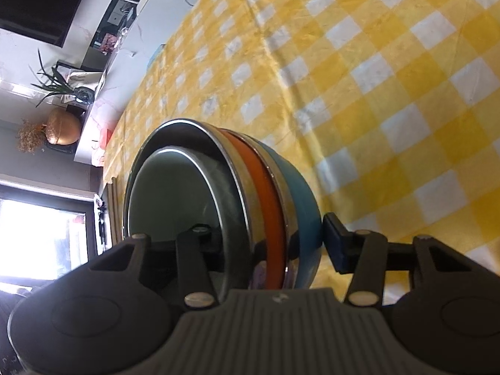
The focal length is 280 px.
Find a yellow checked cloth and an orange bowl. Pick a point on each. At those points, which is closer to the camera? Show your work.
Yellow checked cloth: at (403, 50), depth ≈ 19.6 cm
Orange bowl: at (262, 180), depth ≈ 11.5 cm
Comparison: 11.5 < 19.6
Answer: orange bowl
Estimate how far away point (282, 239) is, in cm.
10.8
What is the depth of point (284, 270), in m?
0.108
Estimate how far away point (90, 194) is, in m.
2.208
